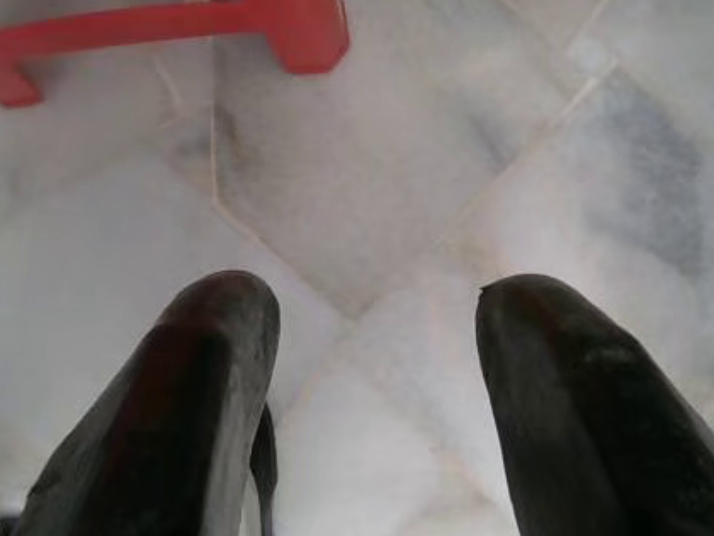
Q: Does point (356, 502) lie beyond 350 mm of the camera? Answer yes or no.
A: Yes.
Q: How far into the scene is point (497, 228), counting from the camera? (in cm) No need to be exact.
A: 63 cm.
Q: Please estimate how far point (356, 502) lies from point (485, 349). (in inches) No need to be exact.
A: 22 in.
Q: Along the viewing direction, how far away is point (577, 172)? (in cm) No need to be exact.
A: 63 cm.
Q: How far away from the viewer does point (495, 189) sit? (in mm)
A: 628 mm.
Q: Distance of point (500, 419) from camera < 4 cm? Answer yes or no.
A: No.
